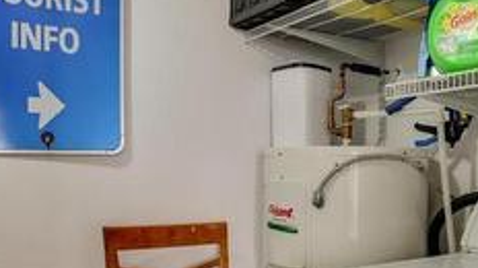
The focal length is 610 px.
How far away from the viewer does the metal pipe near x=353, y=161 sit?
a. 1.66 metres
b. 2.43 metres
a
